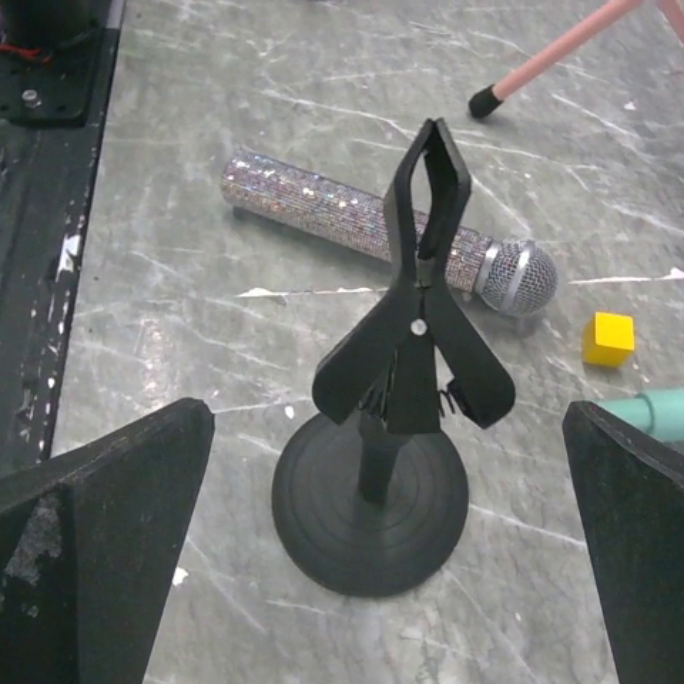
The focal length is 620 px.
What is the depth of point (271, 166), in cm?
41.2
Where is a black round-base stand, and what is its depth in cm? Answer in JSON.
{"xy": [371, 495], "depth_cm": 33.4}
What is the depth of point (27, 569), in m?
0.080
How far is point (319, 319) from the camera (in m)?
0.405
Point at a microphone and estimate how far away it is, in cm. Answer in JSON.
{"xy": [502, 270], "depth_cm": 38.4}
